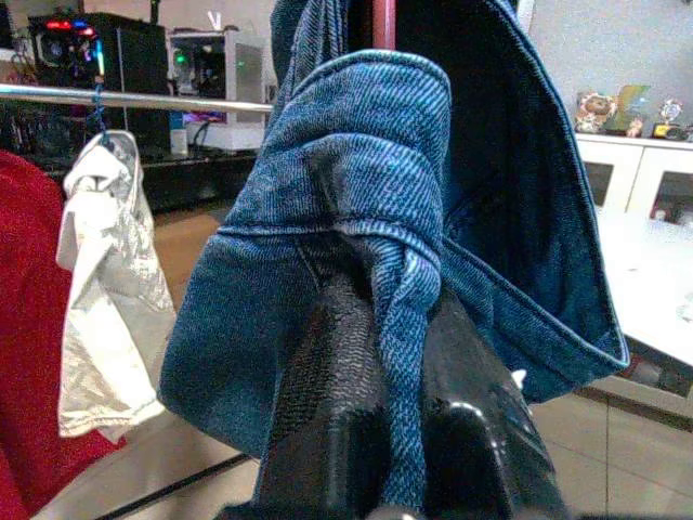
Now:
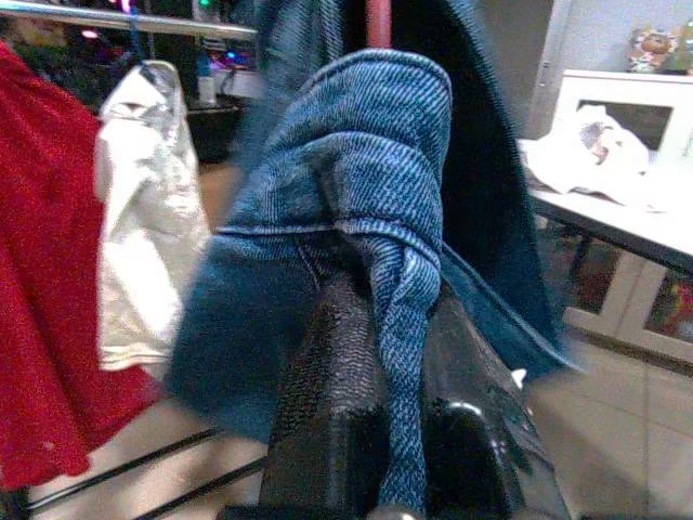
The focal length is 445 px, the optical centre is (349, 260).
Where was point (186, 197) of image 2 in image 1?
[147, 260]
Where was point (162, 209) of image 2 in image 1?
[125, 273]
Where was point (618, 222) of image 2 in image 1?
hidden
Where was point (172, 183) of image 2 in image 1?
[134, 248]
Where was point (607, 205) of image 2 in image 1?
hidden
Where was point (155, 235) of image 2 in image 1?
[118, 299]
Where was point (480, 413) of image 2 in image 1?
on the gripper
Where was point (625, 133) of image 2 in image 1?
hidden
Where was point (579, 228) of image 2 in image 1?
hidden
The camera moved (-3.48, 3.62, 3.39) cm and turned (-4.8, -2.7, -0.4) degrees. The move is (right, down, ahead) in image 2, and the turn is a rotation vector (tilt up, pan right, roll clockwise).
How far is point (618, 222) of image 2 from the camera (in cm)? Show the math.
In image 1: hidden, so can't triangulate
Depth: about 52.9 cm
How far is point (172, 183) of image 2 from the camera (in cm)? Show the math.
In image 1: (134, 248)
Lens distortion: small
Without the rotation = (134, 248) rotated by (4.8, 2.7, 0.4) degrees = (158, 210)
Disparity in y = 210 - 183 = 27 px
Pixels from centre = 210 - 260 = -50 px
Depth = (focal length * move down - pixels from centre * move ahead) / disparity = (445 * 3.62 - (-50) * 3.39) / 27 = (1610.9 - (-169.5)) / 27 = 1780.4 / 27 = 65.9 cm
